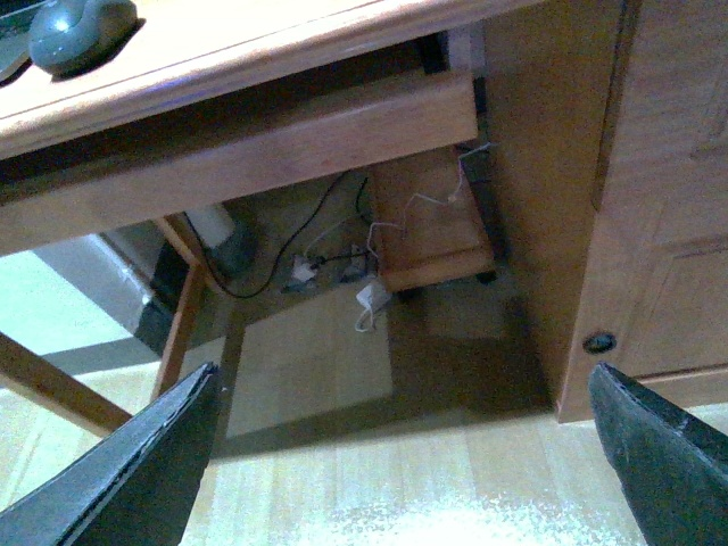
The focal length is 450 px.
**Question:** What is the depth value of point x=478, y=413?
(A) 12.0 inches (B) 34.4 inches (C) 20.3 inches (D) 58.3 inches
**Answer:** B

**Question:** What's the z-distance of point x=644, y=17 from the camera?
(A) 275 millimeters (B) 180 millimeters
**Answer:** A

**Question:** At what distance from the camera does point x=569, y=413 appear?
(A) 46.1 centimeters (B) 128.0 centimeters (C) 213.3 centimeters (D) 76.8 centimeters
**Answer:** D

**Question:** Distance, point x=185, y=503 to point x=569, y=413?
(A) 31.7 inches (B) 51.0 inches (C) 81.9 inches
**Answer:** A

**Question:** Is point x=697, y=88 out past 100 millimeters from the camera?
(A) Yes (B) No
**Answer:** A

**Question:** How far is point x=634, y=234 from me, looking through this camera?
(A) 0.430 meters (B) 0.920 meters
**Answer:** A

